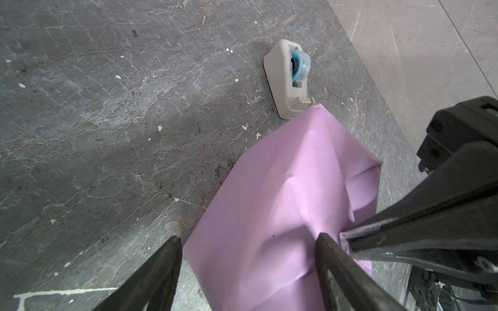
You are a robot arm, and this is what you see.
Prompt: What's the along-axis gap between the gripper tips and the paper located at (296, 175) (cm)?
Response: Roughly 2.2 centimeters.

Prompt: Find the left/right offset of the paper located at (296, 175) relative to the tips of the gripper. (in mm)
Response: 29 millimeters to the right.

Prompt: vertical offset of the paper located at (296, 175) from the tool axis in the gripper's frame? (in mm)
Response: 29 millimeters up.

